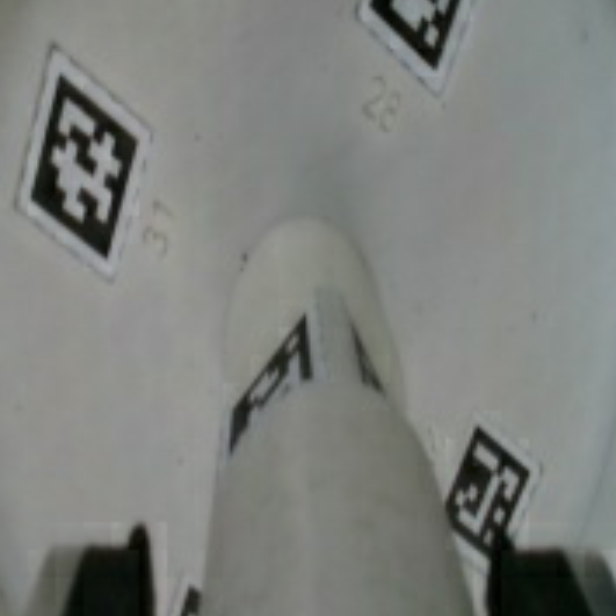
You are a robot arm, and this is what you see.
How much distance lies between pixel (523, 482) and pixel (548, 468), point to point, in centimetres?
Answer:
0.7 centimetres
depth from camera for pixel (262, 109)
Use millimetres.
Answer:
136 millimetres
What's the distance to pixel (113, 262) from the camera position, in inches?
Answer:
5.5 inches
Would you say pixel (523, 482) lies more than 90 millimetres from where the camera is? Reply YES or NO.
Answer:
YES
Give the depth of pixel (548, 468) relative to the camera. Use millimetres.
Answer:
166 millimetres
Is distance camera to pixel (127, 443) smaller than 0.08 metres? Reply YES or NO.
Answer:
NO
